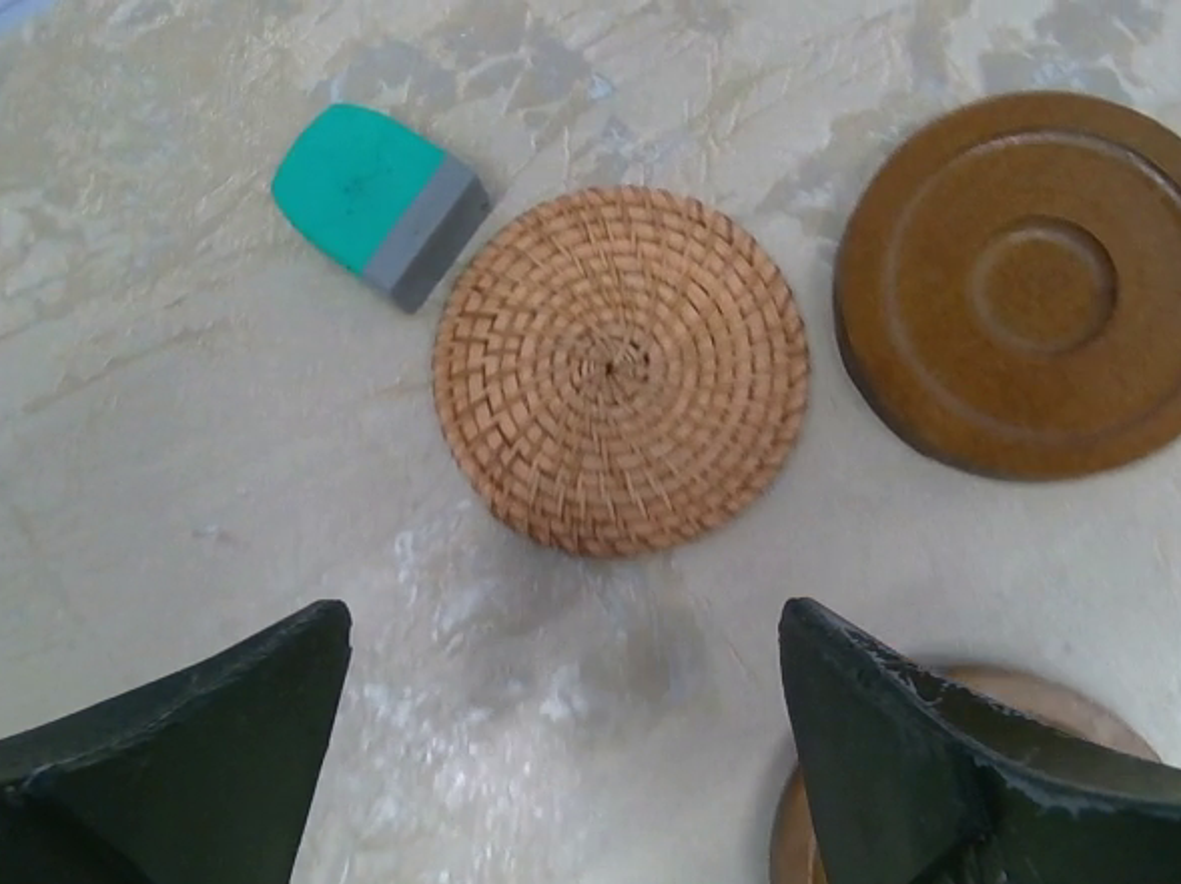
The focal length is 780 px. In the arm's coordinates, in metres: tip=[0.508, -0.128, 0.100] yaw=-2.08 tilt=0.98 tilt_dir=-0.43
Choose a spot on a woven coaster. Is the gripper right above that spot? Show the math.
Woven coaster: pixel (624, 351)
Going straight down, the gripper lands at: (601, 613)
Gap right in the image ≈ 0.007 m
Gap up in the image ≈ 0.074 m
Image right, in the arm's axes = (cos(yaw), sin(yaw)) = (cos(-2.08), sin(-2.08)) = (-0.487, -0.873)
Image up, in the arm's axes = (-sin(yaw), cos(yaw)) = (0.873, -0.487)
Move = gap right * image right + gap up * image up = 0.007 * (-0.487, -0.873) + 0.074 * (0.873, -0.487) = (0.061, -0.042) m
New position = tip + move = (0.508, -0.128) + (0.061, -0.042) = (0.569, -0.170) m
Length of the move = sqrt(0.061^2 + (-0.042)^2) = 0.074 m
Lined up (within 0.02 m)? 0.074 >= 0.02, so no
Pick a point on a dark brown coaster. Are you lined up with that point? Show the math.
Dark brown coaster: pixel (1039, 315)
Going straight down, the gripper lands at: (601, 613)
Gap right in the image ≈ 0.123 m
Gap up in the image ≈ 0.081 m
Image right, in the arm's axes = (cos(yaw), sin(yaw)) = (cos(-2.08), sin(-2.08)) = (-0.487, -0.873)
Image up, in the arm's axes = (-sin(yaw), cos(yaw)) = (0.873, -0.487)
Move = gap right * image right + gap up * image up = 0.123 * (-0.487, -0.873) + 0.081 * (0.873, -0.487) = (0.011, -0.147) m
New position = tip + move = (0.508, -0.128) + (0.011, -0.147) = (0.519, -0.275) m
Length of the move = sqrt(0.011^2 + (-0.147)^2) = 0.147 m
Lined up (within 0.02 m)? 0.147 >= 0.02, so no
